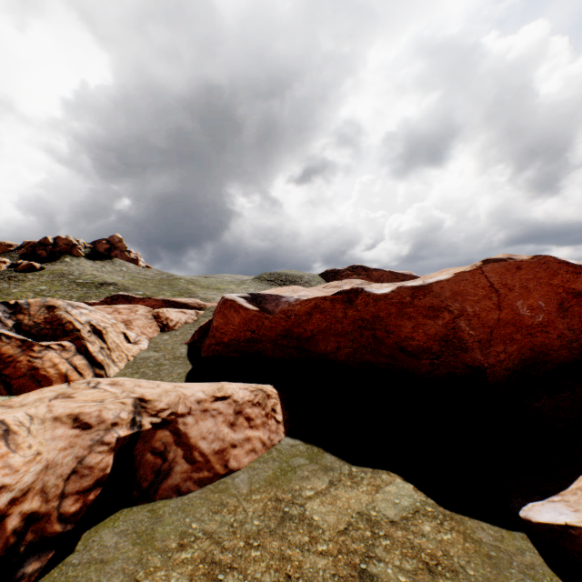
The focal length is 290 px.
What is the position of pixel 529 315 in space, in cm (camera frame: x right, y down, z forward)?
(1561, 158, 1903)

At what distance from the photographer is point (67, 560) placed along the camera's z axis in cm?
858

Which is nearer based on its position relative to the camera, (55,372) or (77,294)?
(55,372)

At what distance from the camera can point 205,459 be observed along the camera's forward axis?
12.5 metres

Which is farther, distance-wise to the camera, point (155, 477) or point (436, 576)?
point (155, 477)

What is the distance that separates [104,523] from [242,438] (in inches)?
226

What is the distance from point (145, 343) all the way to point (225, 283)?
39.7 m

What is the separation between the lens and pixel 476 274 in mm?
18844

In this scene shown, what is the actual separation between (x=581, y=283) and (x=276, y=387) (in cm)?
2169

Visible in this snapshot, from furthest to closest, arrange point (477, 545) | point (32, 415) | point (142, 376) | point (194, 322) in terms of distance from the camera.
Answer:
1. point (194, 322)
2. point (142, 376)
3. point (32, 415)
4. point (477, 545)

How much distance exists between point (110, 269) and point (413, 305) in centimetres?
6683

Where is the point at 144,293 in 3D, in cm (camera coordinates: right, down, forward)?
(-2500, 39, 4953)

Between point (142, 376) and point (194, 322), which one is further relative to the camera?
point (194, 322)

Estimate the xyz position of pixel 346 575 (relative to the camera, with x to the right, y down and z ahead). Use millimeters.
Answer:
(1640, 8469, 8672)

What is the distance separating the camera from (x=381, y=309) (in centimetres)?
2017

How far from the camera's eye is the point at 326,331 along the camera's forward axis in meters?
22.6

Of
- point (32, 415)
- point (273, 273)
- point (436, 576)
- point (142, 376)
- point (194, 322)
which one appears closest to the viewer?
point (436, 576)

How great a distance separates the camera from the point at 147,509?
1059 centimetres

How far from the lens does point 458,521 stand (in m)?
10.4

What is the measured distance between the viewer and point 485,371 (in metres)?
19.7

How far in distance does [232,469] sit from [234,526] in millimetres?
2647

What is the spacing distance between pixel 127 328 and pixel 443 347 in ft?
93.9

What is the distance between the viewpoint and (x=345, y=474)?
1256cm
